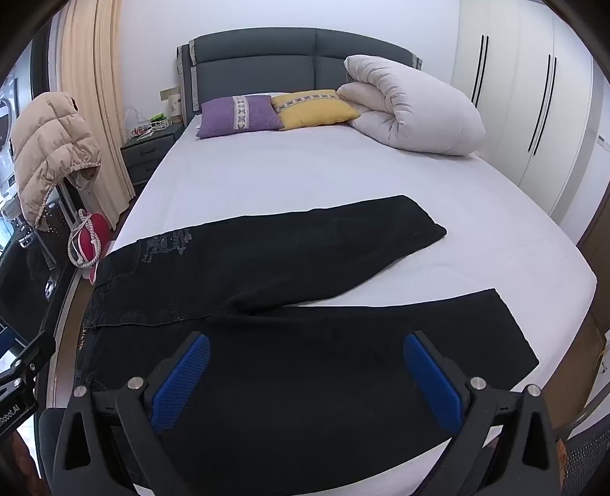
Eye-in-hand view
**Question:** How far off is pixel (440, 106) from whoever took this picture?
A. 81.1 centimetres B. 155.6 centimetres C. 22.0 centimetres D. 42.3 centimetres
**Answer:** A

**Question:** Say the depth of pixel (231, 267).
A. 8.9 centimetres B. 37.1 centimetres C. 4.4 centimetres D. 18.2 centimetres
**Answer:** B

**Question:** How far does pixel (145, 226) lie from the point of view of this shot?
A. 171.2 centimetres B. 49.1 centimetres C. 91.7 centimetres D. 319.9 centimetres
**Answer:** B

